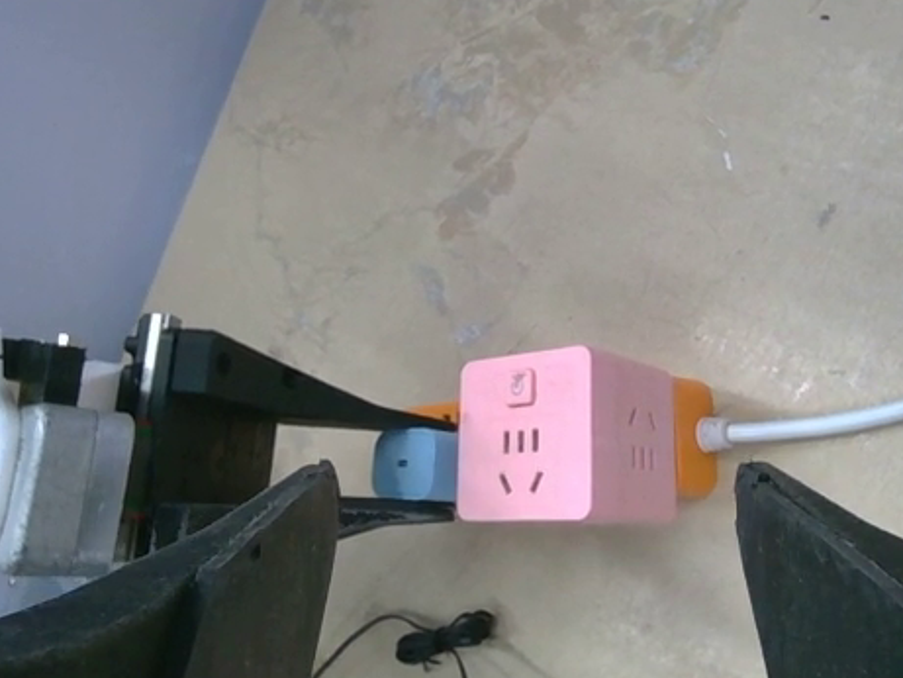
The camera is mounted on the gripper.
1. In the camera's view, which way would the blue block at (414,461) need to slide to line up with the pink cube socket: left or right?
Right
2. From the camera's view, to catch the pink cube socket before it topples sideways into the blue block at (414,461), put the support on its right or left side?
Left
